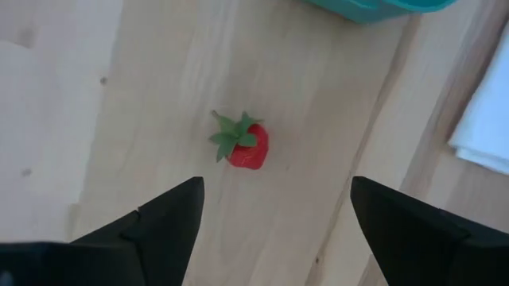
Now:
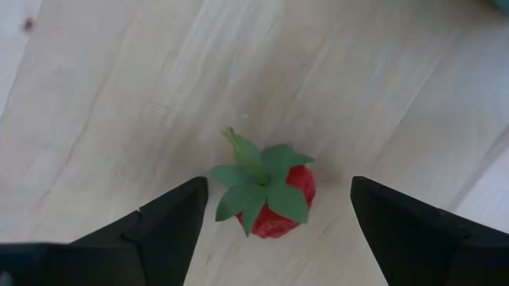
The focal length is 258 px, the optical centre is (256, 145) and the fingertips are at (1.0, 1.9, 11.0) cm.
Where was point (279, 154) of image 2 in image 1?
[244, 120]
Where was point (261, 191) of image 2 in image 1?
[235, 140]
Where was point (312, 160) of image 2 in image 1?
[262, 120]
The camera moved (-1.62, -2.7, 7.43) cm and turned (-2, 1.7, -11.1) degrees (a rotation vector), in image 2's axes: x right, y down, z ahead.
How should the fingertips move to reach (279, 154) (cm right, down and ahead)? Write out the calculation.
In image 1: (244, 120)
Lens distortion: small
Without the rotation = (244, 120) rotated by (2, -1.7, 11.1) degrees = (242, 108)
Shift in y = 108 - 154 = -46 px
Pixels from centre = 108 - 145 = -37 px
Depth = (focal length * move down - pixels from centre * move ahead) / shift = (258 * (-2.7) - (-37) * 7.43) / (-46) = (-696.6 - (-274.91)) / (-46) = -421.69 / (-46) = 9.2 cm
Right of the camera = (x - centre x) * depth / focal length = (279 - 256) * 9.2 / 258 = 0.8 cm
Down from the camera = (y - centre y) * depth / focal length = (154 - 145) * 9.2 / 258 = 0.3 cm
From the fingertips = (right, down, depth) - fingertips = (0.8, 0.3, 9.2) - (1.0, 1.9, 11.0) = (-0.2, -1.6, -1.8) cm
Between the fingers? no
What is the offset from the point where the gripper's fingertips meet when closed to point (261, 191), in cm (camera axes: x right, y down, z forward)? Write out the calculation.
In image 1: (235, 140)
Lens distortion: small
Without the rotation = (235, 140) rotated by (2, -1.7, 11.1) degrees = (230, 126)
Shift in y = 126 - 191 = -65 px
Pixels from centre = 126 - 145 = -19 px
Depth = (focal length * move down - pixels from centre * move ahead) / shift = (258 * (-2.7) - (-19) * 7.43) / (-65) = (-696.6 - (-141.17)) / (-65) = -555.43 / (-65) = 8.5 cm
Right of the camera = (x - centre x) * depth / focal length = (261 - 256) * 8.5 / 258 = 0.2 cm
Down from the camera = (y - centre y) * depth / focal length = (191 - 145) * 8.5 / 258 = 1.5 cm
From the fingertips = (right, down, depth) - fingertips = (0.2, 1.5, 8.5) - (1.0, 1.9, 11.0) = (-0.8, -0.4, -2.5) cm
Between the fingers? maybe
